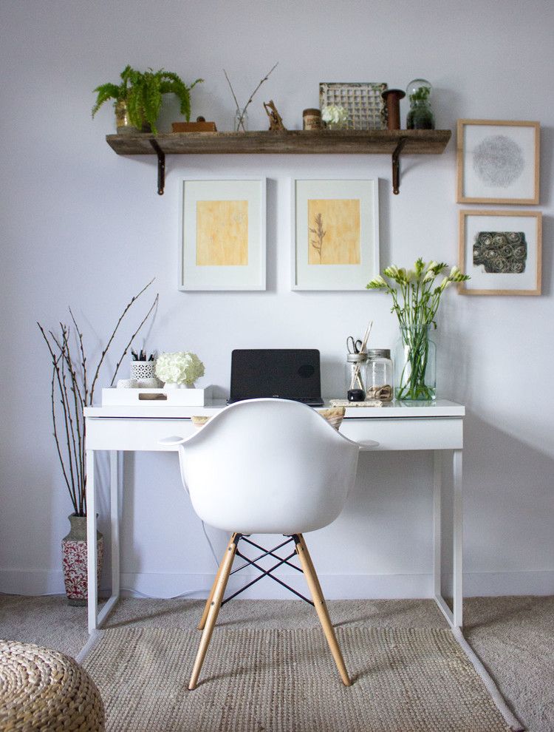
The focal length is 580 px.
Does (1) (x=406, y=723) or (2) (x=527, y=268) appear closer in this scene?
(1) (x=406, y=723)

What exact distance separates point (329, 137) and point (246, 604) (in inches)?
72.6

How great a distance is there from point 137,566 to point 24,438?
701 millimetres

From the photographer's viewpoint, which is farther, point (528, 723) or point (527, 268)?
point (527, 268)

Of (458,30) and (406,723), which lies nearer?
(406,723)

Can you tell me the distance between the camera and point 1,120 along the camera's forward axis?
239cm

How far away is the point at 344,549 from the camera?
2.39 m

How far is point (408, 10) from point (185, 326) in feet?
5.17

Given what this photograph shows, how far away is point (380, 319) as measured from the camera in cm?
239

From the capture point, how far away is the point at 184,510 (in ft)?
7.89

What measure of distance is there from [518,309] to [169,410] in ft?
4.81

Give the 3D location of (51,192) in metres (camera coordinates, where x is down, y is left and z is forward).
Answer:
(-0.71, 0.93, 2.40)

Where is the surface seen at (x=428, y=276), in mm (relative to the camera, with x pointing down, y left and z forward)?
(-356, -605, 2338)

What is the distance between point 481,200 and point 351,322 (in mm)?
720

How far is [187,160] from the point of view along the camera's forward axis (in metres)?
2.40

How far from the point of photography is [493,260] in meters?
2.37

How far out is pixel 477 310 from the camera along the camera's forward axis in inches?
94.3

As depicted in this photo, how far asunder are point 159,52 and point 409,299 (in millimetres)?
1432

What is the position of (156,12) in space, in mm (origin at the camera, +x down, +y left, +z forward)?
(-1443, 490, 2385)

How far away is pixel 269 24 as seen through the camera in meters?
2.38

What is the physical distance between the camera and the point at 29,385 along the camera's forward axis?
2.41m
